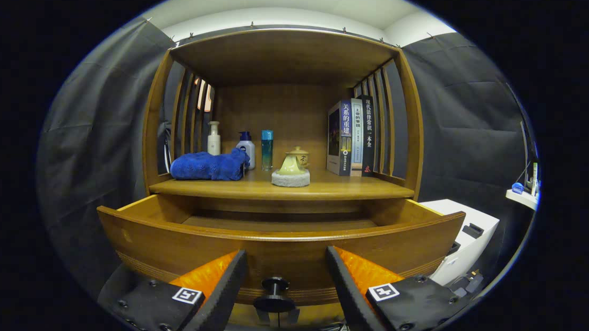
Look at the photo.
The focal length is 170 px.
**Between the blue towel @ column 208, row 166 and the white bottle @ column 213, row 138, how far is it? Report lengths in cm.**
Around 24.5 cm.

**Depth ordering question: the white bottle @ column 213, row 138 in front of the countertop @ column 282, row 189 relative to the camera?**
No.

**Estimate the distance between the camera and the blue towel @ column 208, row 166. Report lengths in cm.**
Around 34.5 cm.

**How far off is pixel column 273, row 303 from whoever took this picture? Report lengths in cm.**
Around 9.4 cm.

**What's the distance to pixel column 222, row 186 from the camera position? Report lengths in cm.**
Around 31.8 cm.

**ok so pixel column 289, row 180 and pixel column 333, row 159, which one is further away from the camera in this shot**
Pixel column 333, row 159.

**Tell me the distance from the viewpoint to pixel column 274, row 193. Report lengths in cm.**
Around 28.8 cm.

